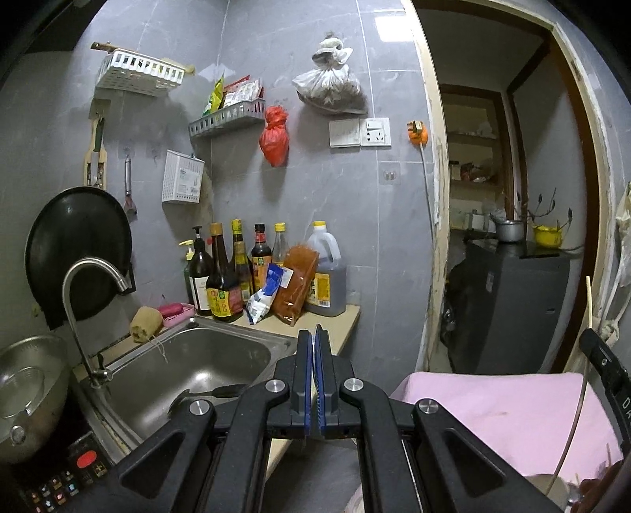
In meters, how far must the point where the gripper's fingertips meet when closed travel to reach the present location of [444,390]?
0.352

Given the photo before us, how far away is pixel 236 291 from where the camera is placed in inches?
24.96

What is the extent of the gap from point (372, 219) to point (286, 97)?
0.475 m

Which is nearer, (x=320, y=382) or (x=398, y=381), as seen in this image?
(x=320, y=382)

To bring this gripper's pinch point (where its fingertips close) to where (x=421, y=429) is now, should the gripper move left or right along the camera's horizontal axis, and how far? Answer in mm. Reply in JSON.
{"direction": "right", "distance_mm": 31}

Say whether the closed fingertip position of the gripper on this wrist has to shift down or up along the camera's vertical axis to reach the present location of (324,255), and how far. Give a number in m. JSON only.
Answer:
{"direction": "up", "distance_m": 0.085}

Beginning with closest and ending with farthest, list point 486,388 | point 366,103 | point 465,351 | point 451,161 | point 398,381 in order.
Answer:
point 486,388 < point 366,103 < point 398,381 < point 465,351 < point 451,161

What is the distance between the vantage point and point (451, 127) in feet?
4.750

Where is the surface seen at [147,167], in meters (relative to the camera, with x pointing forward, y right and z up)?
(0.531, -0.473, 0.311)

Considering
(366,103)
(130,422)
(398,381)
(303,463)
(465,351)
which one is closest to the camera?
(130,422)

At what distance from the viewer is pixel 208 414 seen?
0.199 feet

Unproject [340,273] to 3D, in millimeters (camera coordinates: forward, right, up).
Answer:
(642, 78, 5)

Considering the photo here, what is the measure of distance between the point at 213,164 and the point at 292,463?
1275mm

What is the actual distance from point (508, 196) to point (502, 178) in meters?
0.159

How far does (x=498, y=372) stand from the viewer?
3.015ft

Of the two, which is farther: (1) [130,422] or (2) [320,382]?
(1) [130,422]

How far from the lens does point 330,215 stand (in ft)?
2.223

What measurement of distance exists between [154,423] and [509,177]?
2.348 meters

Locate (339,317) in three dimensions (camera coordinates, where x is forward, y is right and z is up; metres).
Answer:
(0.654, 0.077, -0.114)

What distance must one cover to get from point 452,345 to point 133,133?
1.984 meters

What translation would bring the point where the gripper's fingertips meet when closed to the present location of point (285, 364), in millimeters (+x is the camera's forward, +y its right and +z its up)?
(-36, -10, -2)

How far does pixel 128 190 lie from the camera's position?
486mm

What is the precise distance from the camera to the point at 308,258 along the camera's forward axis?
622mm

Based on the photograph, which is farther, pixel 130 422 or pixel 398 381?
pixel 398 381

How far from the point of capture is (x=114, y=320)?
48.4 cm

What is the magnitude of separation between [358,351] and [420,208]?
0.480m

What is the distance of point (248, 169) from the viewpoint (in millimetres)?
729
